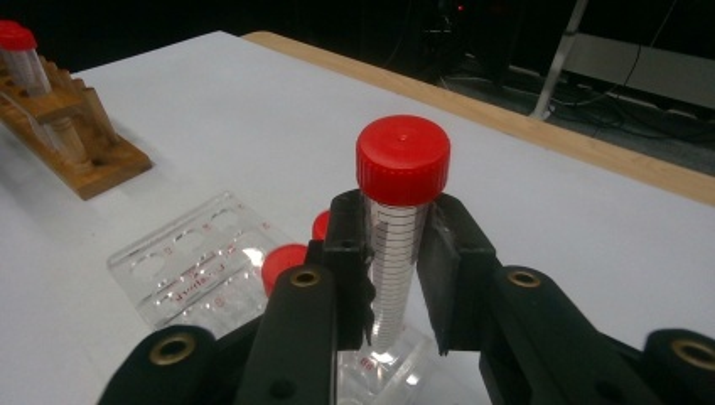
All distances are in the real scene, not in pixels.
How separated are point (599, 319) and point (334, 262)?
0.844 feet

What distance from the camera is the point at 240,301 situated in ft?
0.586

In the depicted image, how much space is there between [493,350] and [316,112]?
0.419m

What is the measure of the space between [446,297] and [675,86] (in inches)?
70.05

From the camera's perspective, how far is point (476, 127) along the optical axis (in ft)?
1.445

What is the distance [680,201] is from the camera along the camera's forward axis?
1.136 feet

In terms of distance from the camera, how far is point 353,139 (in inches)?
16.31

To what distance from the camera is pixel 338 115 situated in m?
0.454

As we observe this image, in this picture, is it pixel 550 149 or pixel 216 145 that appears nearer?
pixel 216 145

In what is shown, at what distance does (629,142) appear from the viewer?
155.2 centimetres

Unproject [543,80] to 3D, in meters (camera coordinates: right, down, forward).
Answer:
(1.030, -0.671, 2.008)

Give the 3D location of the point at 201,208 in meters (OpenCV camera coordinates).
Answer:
(-0.094, 0.004, 0.222)

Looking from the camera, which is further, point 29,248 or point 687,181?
point 687,181

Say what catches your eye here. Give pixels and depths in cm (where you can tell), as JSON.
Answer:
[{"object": "held tube", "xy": [402, 161], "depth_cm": 6.5}, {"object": "clear plastic rack", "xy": [194, 269]}]

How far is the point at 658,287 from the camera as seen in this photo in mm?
272

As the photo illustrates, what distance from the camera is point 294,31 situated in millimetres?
1664

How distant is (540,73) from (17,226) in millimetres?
2261

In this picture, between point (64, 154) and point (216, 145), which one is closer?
point (64, 154)
